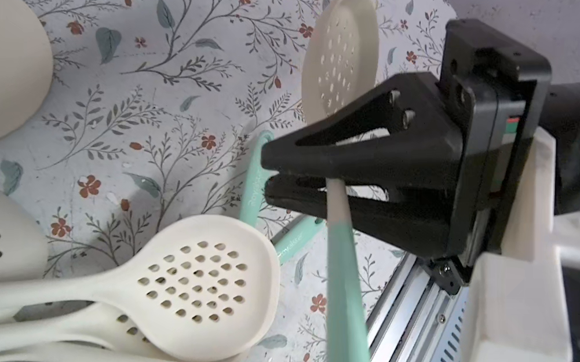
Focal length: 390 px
From the lens, pixel (541, 354) is about 8.4cm away.
Pixel (253, 296) appears at a camera distance of 31.5cm.
From pixel (181, 259) to pixel (120, 66) it is 17.1cm.
As for pixel (181, 259) and pixel (451, 256), the farther away is pixel (181, 259).
In this image, the depth of pixel (267, 358) is roughly 35.7cm.
From where the picture was taken, pixel (120, 66) is about 36.7cm away.
